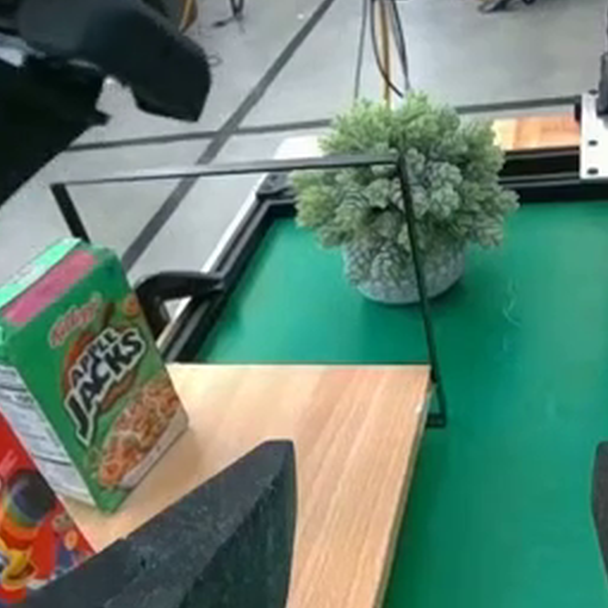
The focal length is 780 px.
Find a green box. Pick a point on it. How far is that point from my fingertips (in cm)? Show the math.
Where the fingertips would meet: at (448, 474), depth: about 11.0 cm
Green box: at (53, 339), depth: about 35.4 cm
Ahead = object depth - fingertip depth = 35.4 - 11.0 = 24.4 cm
Right of the fingertips: about -15.9 cm
Down from the fingertips: about -1.9 cm
Straight-line distance = sqrt(ahead^2 + right^2 + down^2) = sqrt(24.4^2 + (-15.9)^2 + (-1.9)^2) = 29.2 cm
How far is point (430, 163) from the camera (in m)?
0.492
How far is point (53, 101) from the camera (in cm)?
29.0
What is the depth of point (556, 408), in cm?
46.8
